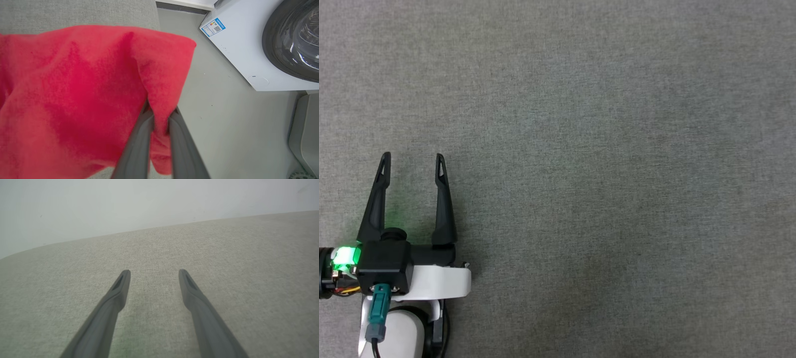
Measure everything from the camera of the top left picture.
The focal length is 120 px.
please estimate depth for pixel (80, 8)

0.146 meters

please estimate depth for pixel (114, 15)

0.166 meters

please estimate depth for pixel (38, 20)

0.126 meters

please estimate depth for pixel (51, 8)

0.133 meters

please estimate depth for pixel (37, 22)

0.125 meters

